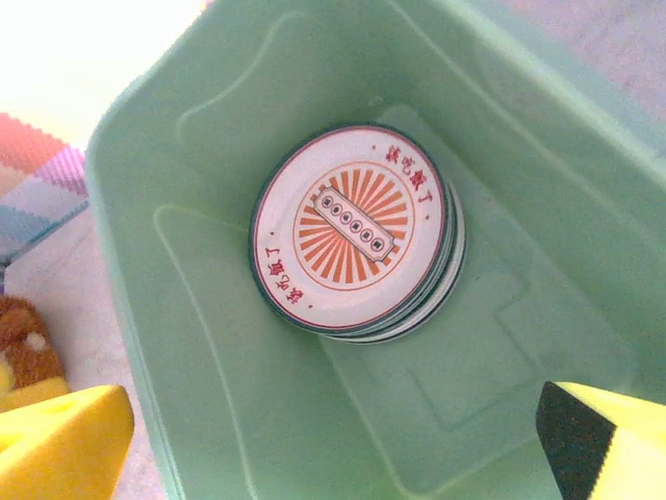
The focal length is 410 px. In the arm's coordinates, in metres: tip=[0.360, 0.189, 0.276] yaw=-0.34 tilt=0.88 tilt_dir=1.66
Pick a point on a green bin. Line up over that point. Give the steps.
Green bin: pixel (262, 408)
Where the gripper would land: (486, 392)
Offset right in the image ≈ -0.128 m
Offset up in the image ≈ -0.008 m
Image right, in the arm's axes = (cos(yaw), sin(yaw)) = (cos(-0.34), sin(-0.34)) = (0.943, -0.333)
Image up, in the arm's axes = (-sin(yaw), cos(yaw)) = (0.333, 0.943)
Move = offset right × image right + offset up × image up = -0.128 × (0.943, -0.333) + (-0.008) × (0.333, 0.943) = (-0.123, 0.035) m
Target = tip + move = (0.360, 0.189) + (-0.123, 0.035) = (0.237, 0.224) m
Distance to move = √((-0.123)² + 0.035²) = 0.128 m
Already lined up (within 0.02 m)? 0.128 ≥ 0.02, so no
